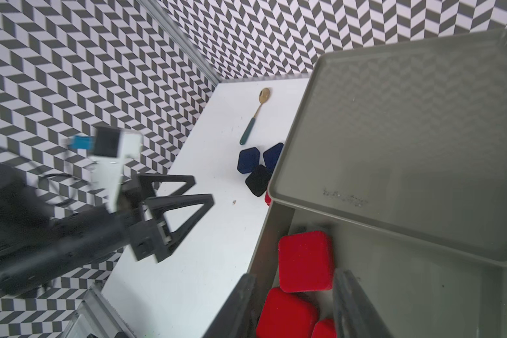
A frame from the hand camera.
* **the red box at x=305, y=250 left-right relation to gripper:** Right
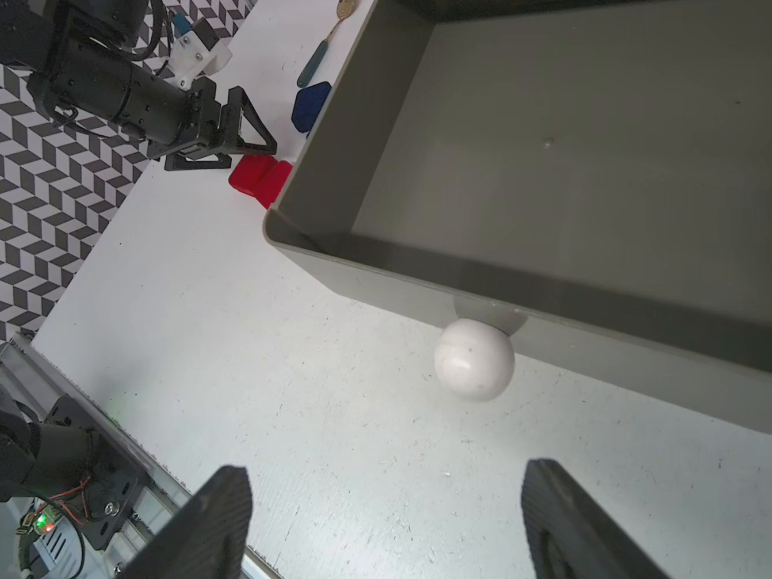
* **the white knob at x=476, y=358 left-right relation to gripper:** Right
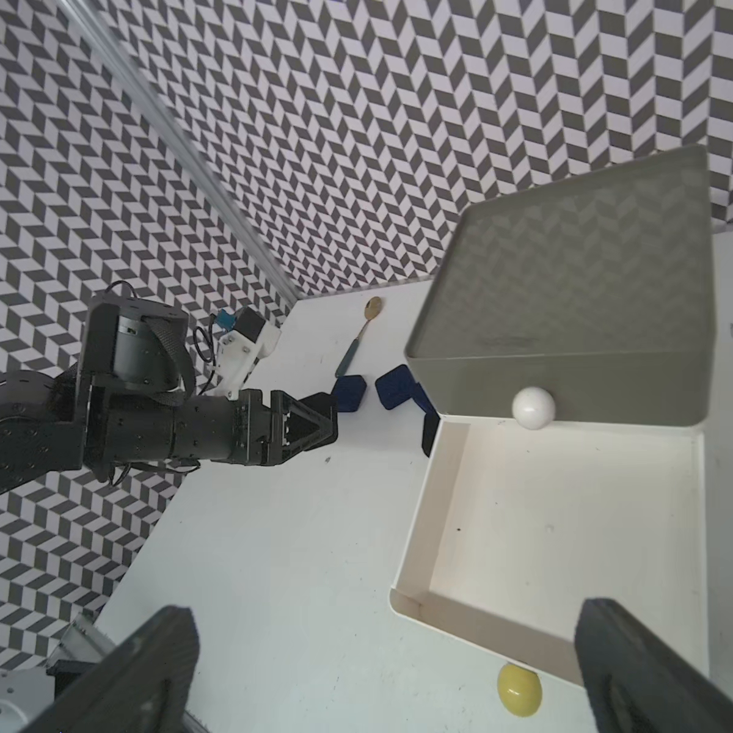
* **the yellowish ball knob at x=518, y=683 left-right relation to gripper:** Right
